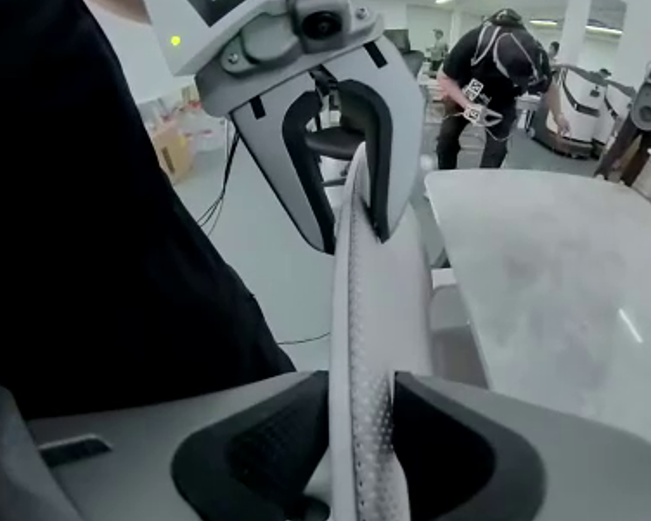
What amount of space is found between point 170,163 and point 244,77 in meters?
2.610

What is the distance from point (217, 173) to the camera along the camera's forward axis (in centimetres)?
237.7

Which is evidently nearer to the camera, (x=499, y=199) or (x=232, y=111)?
(x=232, y=111)

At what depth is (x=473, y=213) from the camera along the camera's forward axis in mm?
354

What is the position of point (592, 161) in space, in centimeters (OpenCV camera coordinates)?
(335.7, -125.6, 215.9)

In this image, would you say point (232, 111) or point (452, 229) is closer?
point (232, 111)

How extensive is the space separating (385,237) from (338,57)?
0.108 m

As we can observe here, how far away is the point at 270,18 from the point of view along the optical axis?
107 mm

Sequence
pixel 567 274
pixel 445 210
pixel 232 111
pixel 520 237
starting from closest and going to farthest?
pixel 232 111 < pixel 567 274 < pixel 520 237 < pixel 445 210

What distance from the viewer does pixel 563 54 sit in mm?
2070

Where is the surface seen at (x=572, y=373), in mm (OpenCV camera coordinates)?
(226, 111, 170)

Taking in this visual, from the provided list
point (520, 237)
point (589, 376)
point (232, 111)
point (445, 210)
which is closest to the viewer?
point (232, 111)

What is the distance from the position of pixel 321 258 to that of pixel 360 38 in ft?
4.593

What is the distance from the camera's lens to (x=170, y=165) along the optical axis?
2.194 m

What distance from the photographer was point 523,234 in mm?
311

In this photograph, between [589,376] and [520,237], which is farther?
[520,237]

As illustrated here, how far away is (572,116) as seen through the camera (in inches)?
76.65

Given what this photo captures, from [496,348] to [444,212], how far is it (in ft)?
0.735

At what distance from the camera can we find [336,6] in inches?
3.88

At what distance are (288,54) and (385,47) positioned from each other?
0.173ft

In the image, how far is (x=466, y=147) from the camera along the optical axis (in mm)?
2369

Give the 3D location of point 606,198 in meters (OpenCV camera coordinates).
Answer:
(0.618, -0.136, 0.373)

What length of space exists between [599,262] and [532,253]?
0.403 ft
